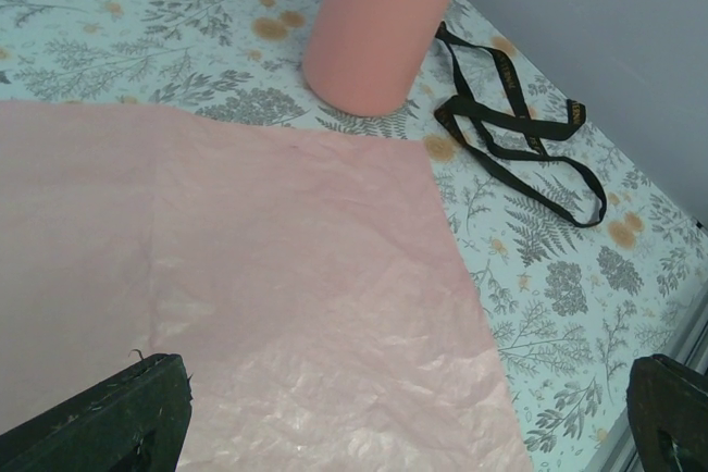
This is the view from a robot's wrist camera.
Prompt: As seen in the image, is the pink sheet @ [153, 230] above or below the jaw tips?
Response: above

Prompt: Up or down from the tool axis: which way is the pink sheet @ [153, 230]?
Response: down

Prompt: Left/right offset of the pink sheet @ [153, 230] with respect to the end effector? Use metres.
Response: left 0.192 metres

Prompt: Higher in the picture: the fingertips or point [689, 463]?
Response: the fingertips

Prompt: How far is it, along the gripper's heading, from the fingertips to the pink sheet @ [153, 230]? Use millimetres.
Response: 240 millimetres

